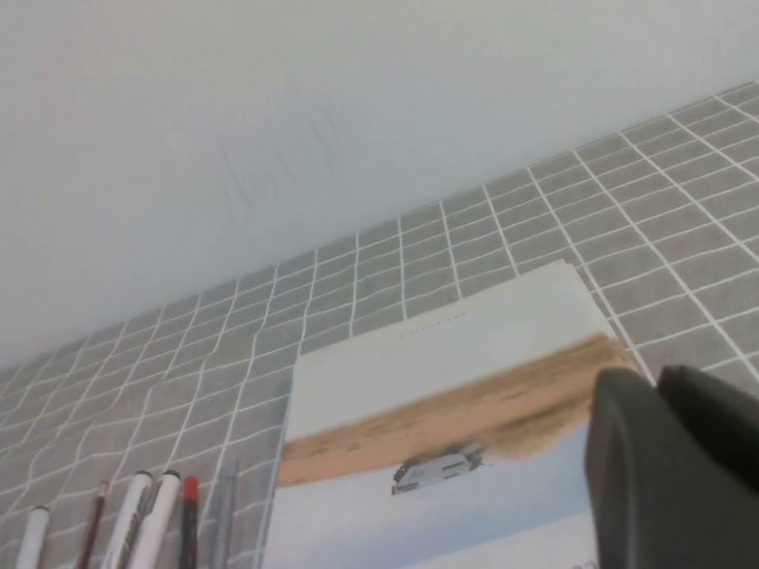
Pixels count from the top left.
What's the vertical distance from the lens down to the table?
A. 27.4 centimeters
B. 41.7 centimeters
A. 27.4 centimeters

